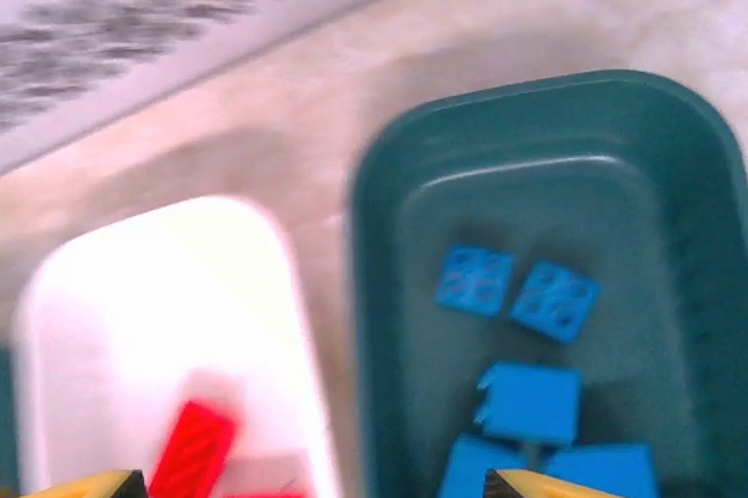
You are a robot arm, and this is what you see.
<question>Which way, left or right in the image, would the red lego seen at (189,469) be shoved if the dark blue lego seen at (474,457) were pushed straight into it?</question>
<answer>Left.</answer>
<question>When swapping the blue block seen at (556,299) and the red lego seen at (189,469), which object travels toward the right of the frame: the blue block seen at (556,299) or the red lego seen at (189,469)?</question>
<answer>The red lego.</answer>
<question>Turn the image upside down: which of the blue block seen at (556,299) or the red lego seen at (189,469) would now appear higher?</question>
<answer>The red lego.</answer>
